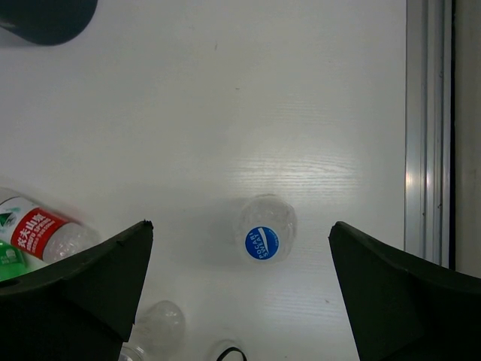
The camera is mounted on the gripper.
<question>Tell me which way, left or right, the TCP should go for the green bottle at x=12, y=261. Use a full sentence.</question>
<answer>For alignment with the green bottle at x=12, y=261, the direction of travel is left.</answer>
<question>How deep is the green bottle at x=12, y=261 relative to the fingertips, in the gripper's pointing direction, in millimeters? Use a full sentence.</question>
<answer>The forward offset of the green bottle at x=12, y=261 from the gripper's fingertips along the gripper's axis is 115 mm.</answer>
